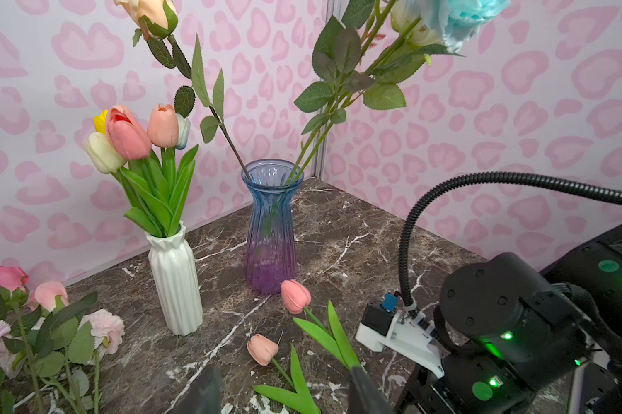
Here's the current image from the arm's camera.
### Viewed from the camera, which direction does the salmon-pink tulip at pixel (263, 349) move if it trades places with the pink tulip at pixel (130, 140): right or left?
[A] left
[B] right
A

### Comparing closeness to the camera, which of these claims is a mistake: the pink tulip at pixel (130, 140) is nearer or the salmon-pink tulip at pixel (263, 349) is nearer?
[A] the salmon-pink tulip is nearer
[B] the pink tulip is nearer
A

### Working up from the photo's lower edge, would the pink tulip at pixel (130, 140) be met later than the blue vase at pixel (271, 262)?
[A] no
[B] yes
B

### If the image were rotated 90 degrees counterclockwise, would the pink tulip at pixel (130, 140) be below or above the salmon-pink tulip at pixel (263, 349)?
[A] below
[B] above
A

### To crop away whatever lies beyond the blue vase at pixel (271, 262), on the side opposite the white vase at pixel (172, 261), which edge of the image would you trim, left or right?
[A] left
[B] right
B

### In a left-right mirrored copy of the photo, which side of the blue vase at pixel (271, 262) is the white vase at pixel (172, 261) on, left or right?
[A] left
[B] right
B

